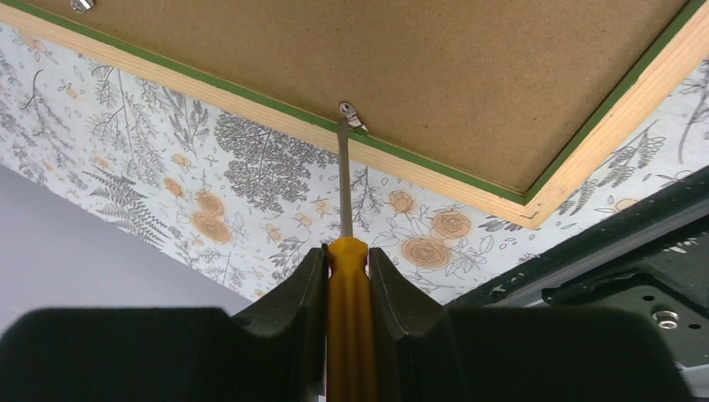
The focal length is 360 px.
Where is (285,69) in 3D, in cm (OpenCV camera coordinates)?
(-4.0, -7.6, 20.1)

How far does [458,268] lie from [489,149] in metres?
0.126

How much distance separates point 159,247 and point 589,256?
451mm

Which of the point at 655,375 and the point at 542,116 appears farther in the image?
the point at 542,116

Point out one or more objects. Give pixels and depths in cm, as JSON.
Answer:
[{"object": "metal clip", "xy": [352, 115], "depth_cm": 20.9}, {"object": "screwdriver", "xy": [349, 310], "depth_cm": 10.9}]

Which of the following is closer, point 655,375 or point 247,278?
point 655,375

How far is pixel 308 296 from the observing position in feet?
0.292

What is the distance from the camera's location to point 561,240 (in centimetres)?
23.7

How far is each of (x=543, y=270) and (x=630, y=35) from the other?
17.3 centimetres

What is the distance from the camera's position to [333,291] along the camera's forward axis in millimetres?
114

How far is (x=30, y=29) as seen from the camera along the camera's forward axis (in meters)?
0.241

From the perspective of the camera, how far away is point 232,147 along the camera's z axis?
27.5 cm

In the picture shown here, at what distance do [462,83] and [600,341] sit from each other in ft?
0.535

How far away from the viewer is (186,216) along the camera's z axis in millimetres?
371

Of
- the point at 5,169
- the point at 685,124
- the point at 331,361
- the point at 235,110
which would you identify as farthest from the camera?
the point at 5,169

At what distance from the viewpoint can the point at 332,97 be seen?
0.670ft

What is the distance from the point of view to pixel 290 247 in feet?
1.144

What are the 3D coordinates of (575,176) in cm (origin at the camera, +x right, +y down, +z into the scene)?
(11.4, -1.5, 18.5)
